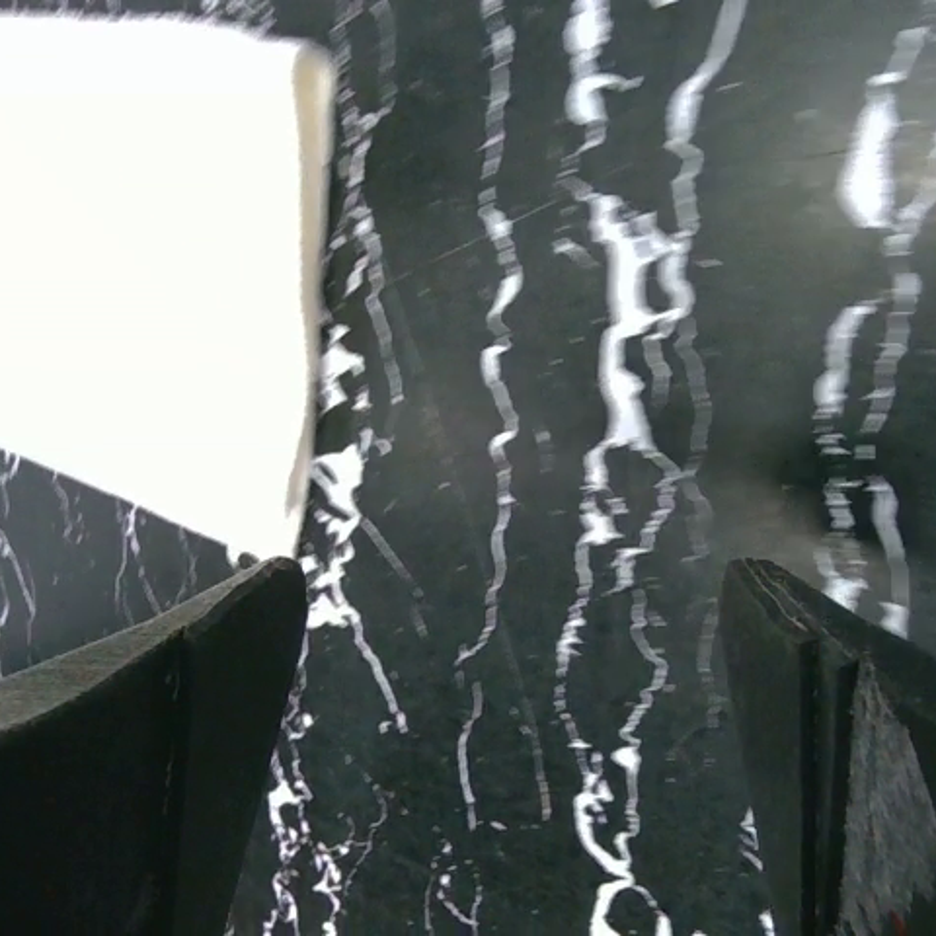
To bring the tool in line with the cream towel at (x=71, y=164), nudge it left.
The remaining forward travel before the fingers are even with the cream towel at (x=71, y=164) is 7 in.
